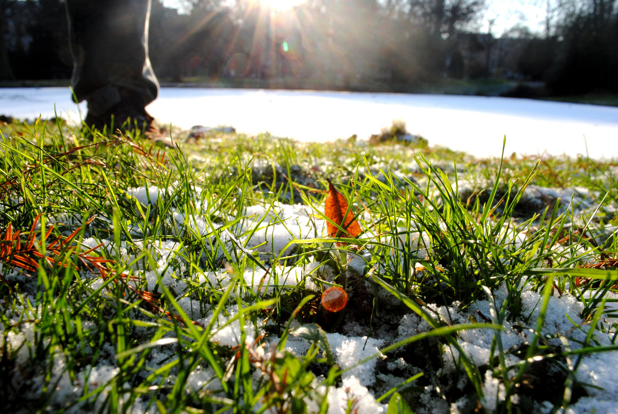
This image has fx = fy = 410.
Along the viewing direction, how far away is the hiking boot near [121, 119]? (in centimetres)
roughly 80.5 centimetres
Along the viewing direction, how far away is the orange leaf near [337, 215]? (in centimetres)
roughly 26.0 centimetres
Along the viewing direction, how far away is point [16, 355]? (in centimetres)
roughly 17.1 centimetres
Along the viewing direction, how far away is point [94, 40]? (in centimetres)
roughly 77.8 centimetres
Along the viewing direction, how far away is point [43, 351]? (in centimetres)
roughly 17.0 centimetres
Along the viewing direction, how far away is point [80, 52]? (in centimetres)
roughly 79.8 centimetres
